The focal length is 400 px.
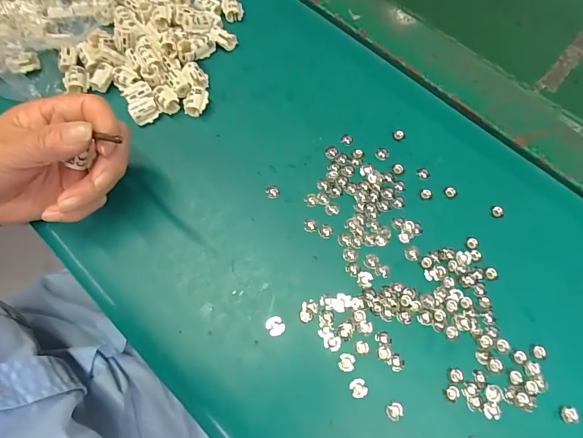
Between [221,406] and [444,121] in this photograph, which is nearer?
[221,406]

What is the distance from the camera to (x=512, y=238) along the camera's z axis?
0.29 metres

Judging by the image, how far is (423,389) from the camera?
255 mm

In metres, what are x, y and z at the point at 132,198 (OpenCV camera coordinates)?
(-0.122, -0.016, 0.308)

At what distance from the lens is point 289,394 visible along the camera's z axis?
257 mm

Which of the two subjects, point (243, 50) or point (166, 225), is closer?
point (166, 225)

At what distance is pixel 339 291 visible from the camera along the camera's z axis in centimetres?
27.7

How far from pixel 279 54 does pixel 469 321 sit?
0.26 metres

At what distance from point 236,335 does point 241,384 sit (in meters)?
0.03

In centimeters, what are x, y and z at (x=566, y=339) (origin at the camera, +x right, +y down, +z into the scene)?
(18.4, 8.0, 26.3)

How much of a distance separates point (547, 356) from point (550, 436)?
0.05m

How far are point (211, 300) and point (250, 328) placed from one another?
34mm

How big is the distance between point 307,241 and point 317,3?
23.4 cm

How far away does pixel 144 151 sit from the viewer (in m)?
0.32

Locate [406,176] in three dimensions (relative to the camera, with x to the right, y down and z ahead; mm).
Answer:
(91, -34, 310)

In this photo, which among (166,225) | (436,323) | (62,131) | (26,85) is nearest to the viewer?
(62,131)

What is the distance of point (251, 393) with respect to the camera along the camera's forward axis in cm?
25.9

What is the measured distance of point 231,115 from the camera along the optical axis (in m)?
0.33

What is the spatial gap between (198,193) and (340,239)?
115 millimetres

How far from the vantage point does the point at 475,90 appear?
0.33 metres

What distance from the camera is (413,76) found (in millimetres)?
337

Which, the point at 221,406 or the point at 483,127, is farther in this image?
the point at 483,127

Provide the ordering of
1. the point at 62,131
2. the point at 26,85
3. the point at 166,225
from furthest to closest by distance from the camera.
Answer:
the point at 26,85, the point at 166,225, the point at 62,131
